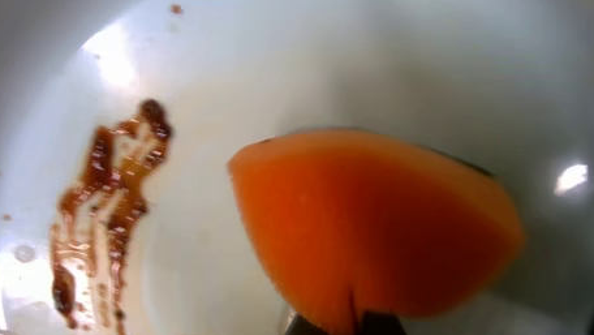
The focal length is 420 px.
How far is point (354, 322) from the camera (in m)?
0.08
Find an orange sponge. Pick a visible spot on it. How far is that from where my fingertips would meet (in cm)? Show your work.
Where the fingertips would meet: pixel (344, 311), depth ≈ 9.5 cm
Orange sponge: pixel (383, 227), depth ≈ 9.2 cm
Forward = object depth - fingertip depth = 9.2 - 9.5 = -0.3 cm
Right of the fingertips ≈ 0.9 cm
Down from the fingertips ≈ -2.0 cm
Straight-line distance = √(forward² + right² + down²) = √((-0.3)² + 0.9² + (-2.0)²) = 2.2 cm
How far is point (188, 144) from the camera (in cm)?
9.6
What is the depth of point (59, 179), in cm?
9.4
